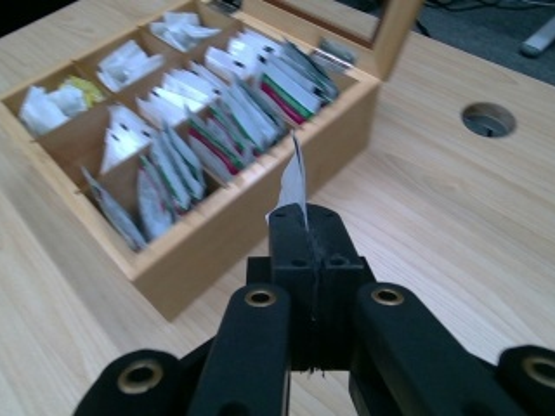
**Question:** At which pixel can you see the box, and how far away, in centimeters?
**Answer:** [250, 215], 26 cm

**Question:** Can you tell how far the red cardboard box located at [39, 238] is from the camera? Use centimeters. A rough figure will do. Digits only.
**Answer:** Not in the image

